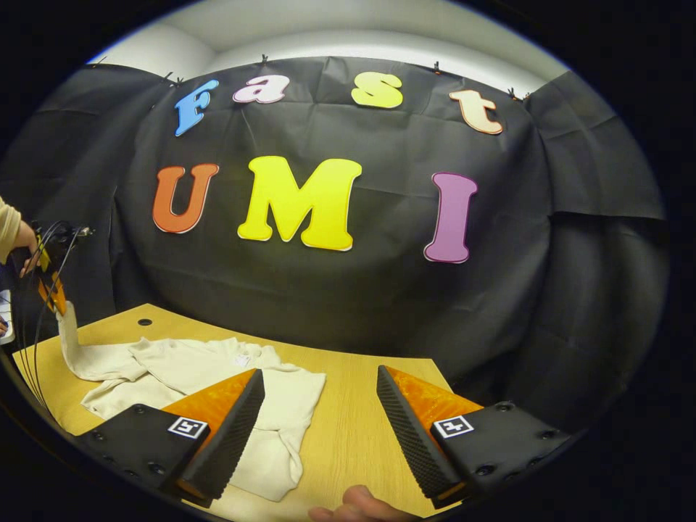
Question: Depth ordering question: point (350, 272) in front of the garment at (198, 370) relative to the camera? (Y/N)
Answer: N

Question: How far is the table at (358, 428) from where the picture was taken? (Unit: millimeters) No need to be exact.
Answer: 343 millimetres

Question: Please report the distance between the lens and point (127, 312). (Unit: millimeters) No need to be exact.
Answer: 555 millimetres

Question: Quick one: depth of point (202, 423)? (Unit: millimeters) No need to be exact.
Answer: 58 millimetres

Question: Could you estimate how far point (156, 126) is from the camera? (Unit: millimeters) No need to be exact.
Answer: 587 millimetres

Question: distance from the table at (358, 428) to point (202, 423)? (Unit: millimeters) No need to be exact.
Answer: 419 millimetres

